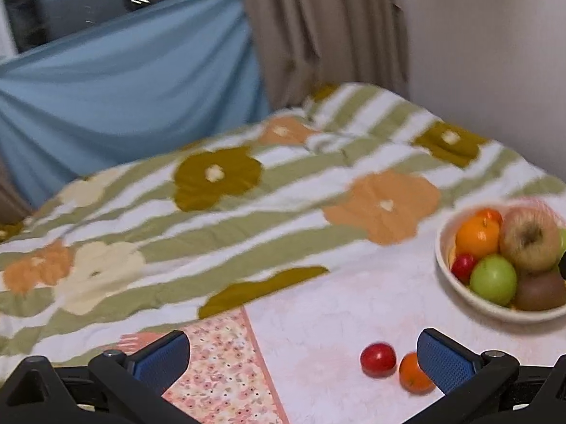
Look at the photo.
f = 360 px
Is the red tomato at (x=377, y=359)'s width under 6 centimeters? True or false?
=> True.
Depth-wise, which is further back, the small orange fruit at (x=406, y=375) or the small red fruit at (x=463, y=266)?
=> The small red fruit.
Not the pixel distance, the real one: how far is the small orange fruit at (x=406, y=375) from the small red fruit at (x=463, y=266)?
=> Around 13.9 centimeters.
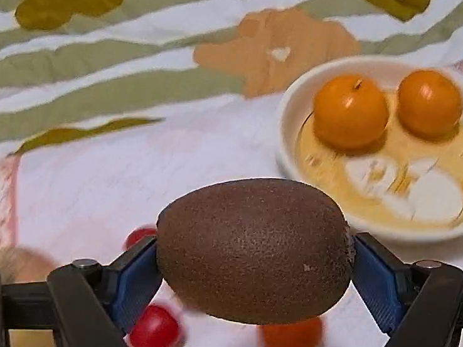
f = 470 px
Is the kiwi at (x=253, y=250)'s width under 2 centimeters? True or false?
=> False.
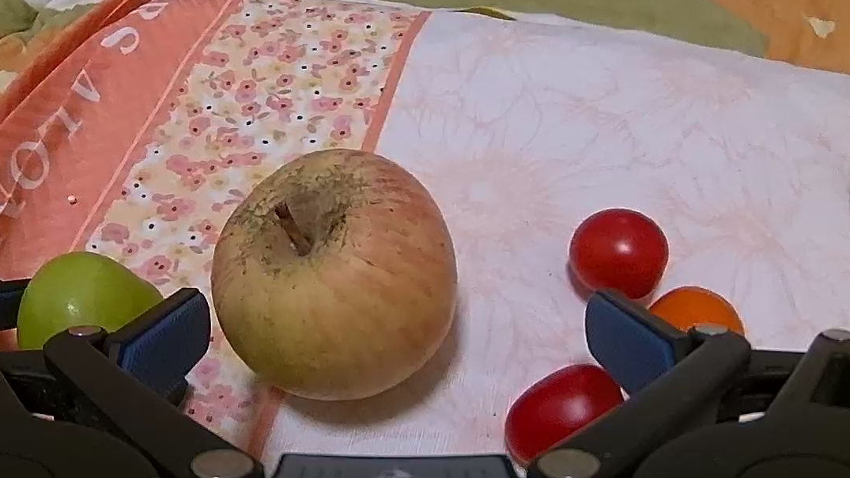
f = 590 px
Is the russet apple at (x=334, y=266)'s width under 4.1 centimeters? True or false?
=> False.
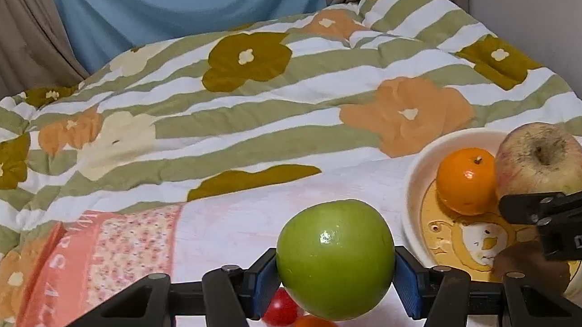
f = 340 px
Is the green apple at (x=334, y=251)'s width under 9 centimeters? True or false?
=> True.
